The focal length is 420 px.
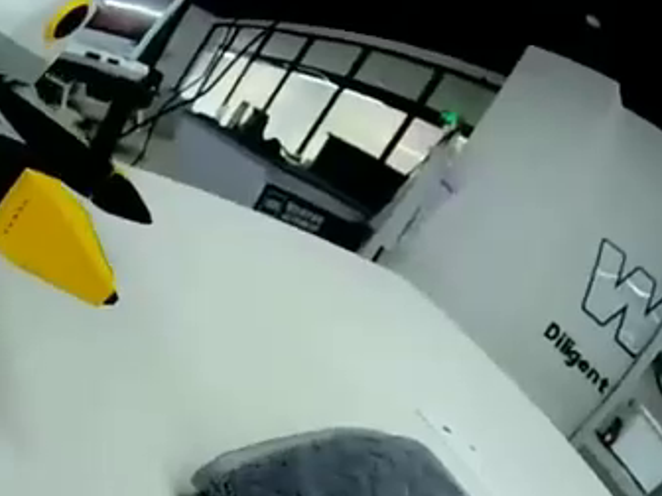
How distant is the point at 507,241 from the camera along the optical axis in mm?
2497

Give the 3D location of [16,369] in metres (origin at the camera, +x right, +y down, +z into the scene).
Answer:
(-0.152, 0.052, 0.154)

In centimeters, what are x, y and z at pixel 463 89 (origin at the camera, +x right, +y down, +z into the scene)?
(122.1, -147.1, 346.6)

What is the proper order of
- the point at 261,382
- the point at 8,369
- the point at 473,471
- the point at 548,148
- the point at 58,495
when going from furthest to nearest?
the point at 548,148 → the point at 473,471 → the point at 261,382 → the point at 8,369 → the point at 58,495

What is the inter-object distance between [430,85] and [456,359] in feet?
11.46

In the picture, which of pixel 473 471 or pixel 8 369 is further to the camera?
pixel 473 471

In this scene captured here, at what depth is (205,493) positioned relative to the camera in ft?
0.47

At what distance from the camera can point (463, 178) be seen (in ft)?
8.79

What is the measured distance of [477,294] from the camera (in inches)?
99.95

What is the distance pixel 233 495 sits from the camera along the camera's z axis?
0.14 m

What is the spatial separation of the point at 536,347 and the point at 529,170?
43.35 inches

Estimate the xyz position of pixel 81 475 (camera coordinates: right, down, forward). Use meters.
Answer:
(-0.098, 0.087, 0.125)

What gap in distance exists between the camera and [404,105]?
3.79 metres

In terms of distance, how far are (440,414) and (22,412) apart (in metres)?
0.41

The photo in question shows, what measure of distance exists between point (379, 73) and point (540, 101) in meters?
1.95

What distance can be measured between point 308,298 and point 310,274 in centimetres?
14.1

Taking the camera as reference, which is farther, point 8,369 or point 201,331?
point 201,331

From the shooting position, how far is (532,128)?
2488 millimetres

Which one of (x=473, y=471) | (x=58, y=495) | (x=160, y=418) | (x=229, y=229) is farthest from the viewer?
(x=229, y=229)

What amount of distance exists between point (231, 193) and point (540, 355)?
6.647 feet

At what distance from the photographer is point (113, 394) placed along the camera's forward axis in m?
0.18

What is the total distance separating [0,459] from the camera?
0.347ft

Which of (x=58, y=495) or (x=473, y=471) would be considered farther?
(x=473, y=471)
